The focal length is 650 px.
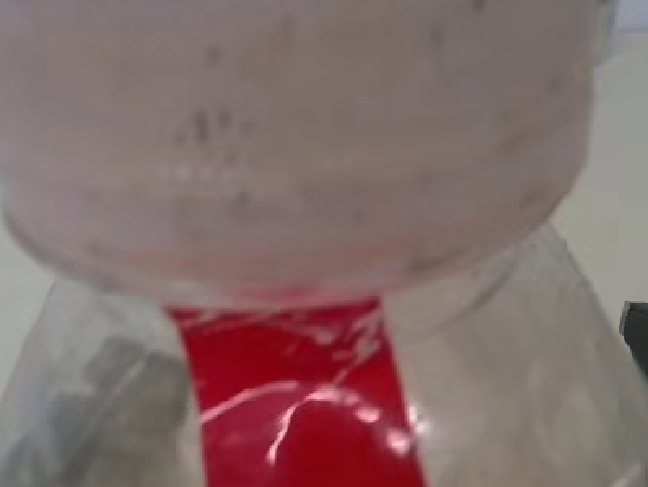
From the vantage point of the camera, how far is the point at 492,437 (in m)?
0.097

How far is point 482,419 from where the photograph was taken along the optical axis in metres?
0.102

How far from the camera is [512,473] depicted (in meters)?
0.087

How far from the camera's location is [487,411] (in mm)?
106

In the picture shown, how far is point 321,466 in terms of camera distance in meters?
0.070
